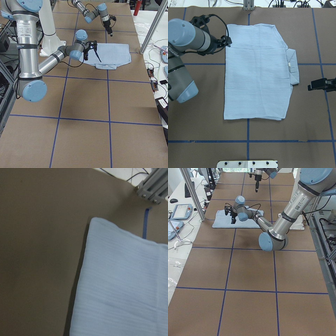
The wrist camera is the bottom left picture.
**Could you figure out which of the spot at (27, 295) and the shirt at (132, 286) is farther away?**
Comparing the spot at (27, 295) with the shirt at (132, 286), the object at greater depth is the shirt at (132, 286).

**Depth estimate for the spot at (117, 310), please.**
The scene depth at the spot at (117, 310) is 0.282 m.

**distance the spot at (117, 310) and the shirt at (132, 286)**
The spot at (117, 310) and the shirt at (132, 286) are 0.055 m apart.

